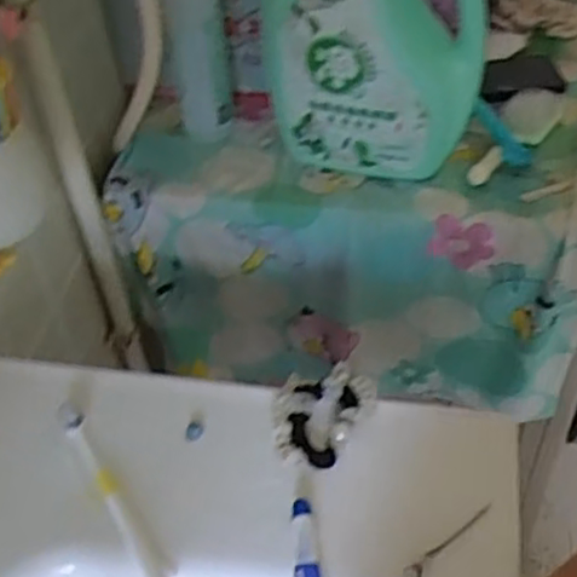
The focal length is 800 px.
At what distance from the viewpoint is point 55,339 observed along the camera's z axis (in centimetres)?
91.5

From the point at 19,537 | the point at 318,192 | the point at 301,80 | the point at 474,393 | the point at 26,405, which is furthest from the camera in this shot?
the point at 474,393

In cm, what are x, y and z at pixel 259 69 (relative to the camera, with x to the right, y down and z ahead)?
(-3.4, -26.1, 95.4)

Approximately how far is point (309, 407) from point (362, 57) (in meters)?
0.359

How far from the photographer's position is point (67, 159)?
32.73 inches

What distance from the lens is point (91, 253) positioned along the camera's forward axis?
36.48 inches

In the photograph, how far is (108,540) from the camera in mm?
582

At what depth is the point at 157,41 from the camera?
77.0 cm

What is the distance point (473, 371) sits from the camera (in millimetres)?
989

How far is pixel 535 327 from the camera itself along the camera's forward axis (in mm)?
899

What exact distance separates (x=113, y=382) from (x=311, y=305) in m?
0.338

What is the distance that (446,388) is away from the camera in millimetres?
1030

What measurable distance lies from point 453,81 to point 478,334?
306 millimetres

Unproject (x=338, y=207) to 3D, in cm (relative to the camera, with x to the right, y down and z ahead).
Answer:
(5.3, -8.7, 85.4)

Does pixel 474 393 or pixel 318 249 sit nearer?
pixel 318 249

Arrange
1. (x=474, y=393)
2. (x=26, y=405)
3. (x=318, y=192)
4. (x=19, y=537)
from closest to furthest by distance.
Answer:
(x=19, y=537) → (x=26, y=405) → (x=318, y=192) → (x=474, y=393)

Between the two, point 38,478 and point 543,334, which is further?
point 543,334

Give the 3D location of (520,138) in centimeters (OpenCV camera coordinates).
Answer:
(26.8, -17.3, 91.5)

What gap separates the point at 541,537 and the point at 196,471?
103.9cm

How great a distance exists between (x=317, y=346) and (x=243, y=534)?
1.498 feet

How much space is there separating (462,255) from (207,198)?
0.937 feet

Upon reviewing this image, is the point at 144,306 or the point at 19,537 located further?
the point at 144,306

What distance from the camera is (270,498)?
23.30 inches
